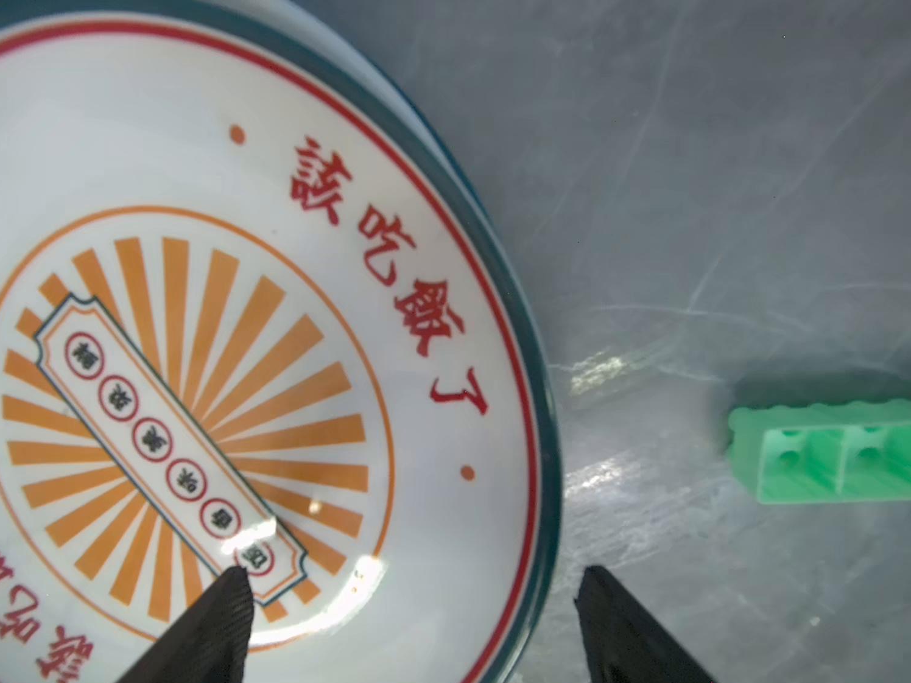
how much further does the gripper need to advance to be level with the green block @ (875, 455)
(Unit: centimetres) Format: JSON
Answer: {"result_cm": 2.3}
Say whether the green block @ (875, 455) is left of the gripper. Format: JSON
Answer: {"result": false}
